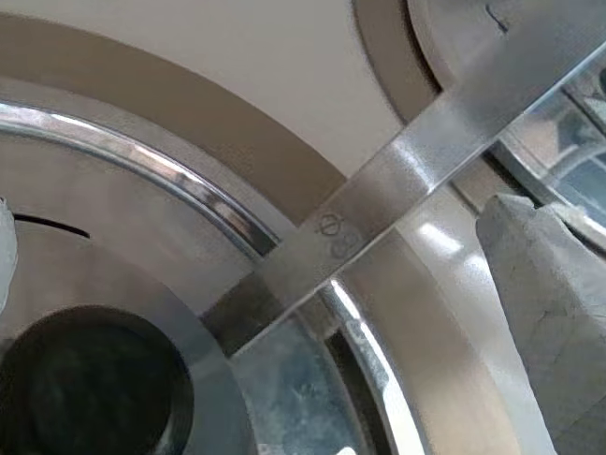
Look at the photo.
### Please give distance of pixel (x=234, y=427) from the handle @ (x=437, y=139). (in millimeters) Answer in JSON.
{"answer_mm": 91}

### From where this photo was taken, how far away is the handle @ (x=437, y=139), in millimeters? Answer in JSON.
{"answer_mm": 135}

### What distance separates pixel (x=587, y=227) from the camera, in millimeters? Answer in JSON.
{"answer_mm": 278}

